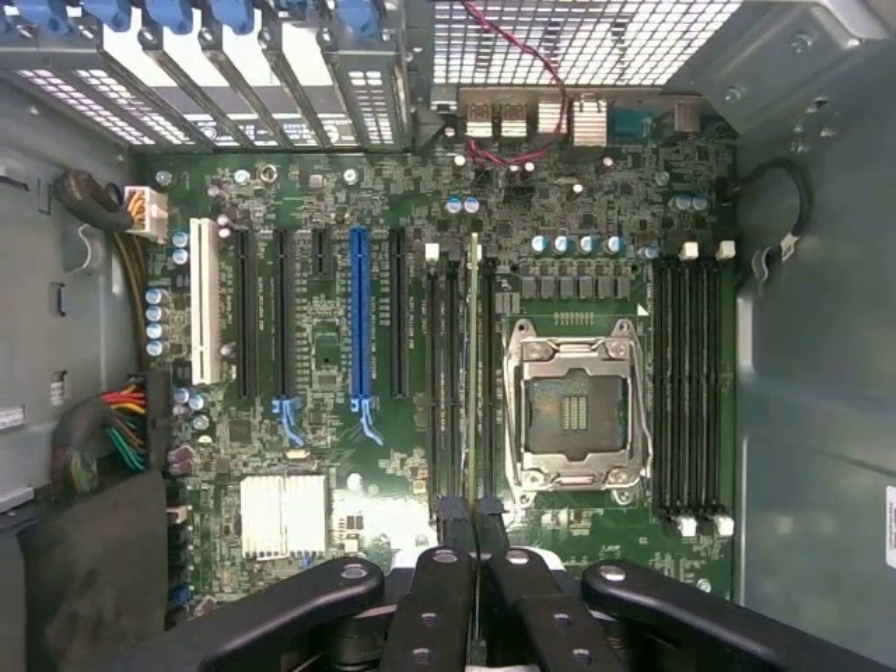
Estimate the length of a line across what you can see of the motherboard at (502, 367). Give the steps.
True size ≈ 30.5 cm
Edge pixels: (174, 377), (733, 360)
Size in the image = √((733 - 174)² + (377 - 360)²) = 559 px
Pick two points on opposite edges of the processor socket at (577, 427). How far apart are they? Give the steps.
True size ≈ 8.3 cm
Edge pixels: (576, 338), (578, 489)
Size in the image = √((578 - 576)² + (489 - 338)²) = 151 px
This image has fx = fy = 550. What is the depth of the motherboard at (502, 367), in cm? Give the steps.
Depth = focal length × true size / size in the image = 550 × 30.5 / 559 = 30.0 cm
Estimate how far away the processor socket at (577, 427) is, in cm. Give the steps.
Depth = focal length × true size / size in the image = 550 × 8.3 / 151 = 30.2 cm
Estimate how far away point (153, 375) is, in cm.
27.9
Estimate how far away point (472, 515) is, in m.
0.14
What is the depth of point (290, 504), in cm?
29.2
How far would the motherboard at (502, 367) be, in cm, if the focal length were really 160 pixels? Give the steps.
Depth = focal length × true size / size in the image = 160 × 30.5 / 559 = 8.7 cm
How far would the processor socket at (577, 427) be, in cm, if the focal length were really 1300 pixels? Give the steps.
Depth = focal length × true size / size in the image = 1300 × 8.3 / 151 = 71.5 cm
